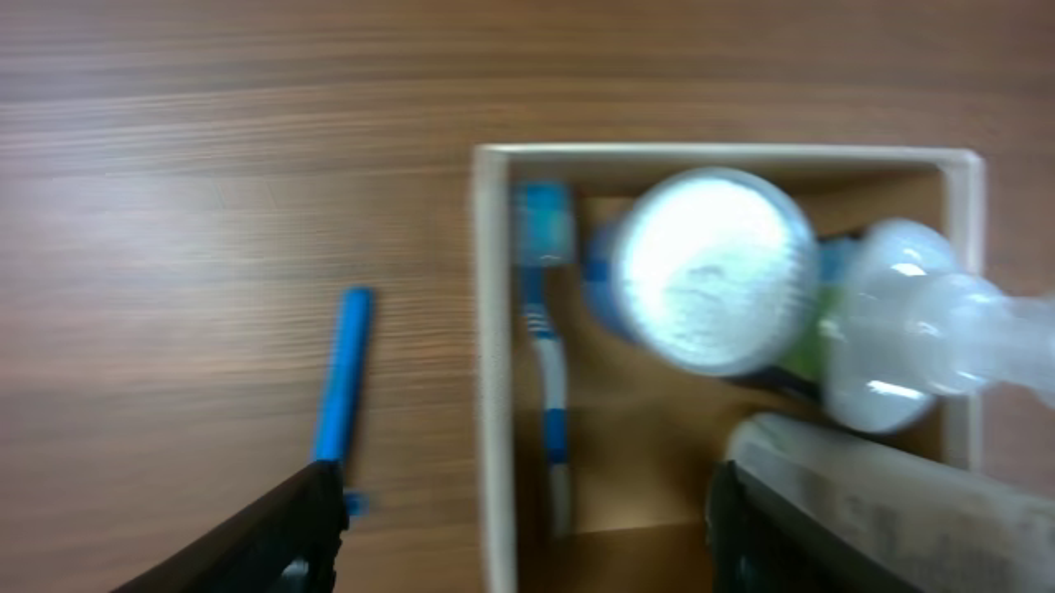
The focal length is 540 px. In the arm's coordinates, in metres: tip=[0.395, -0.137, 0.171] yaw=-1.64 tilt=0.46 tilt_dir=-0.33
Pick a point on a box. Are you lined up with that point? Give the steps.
Box: at (653, 417)
Spot straight below the gripper: (493, 395)
Error right in the picture ≈ 0.093 m
Error up in the picture ≈ -0.033 m
Picture right, in the arm's axes = (cos(yaw), sin(yaw)) = (cos(-1.64), sin(-1.64)) = (-0.069, -0.998)
Picture up, in the arm's axes = (-sin(yaw), cos(yaw)) = (0.998, -0.069)
Move = error right * picture right + error up * picture up = 0.093 * (-0.069, -0.998) + (-0.033) * (0.998, -0.069) = (-0.039, -0.091) m
New position = tip + move = (0.395, -0.137) + (-0.039, -0.091) = (0.356, -0.228) m
Length of the move = sqrt((-0.039)^2 + (-0.091)^2) = 0.099 m
Lined up (within 0.02 m)? 0.099 >= 0.02, so no
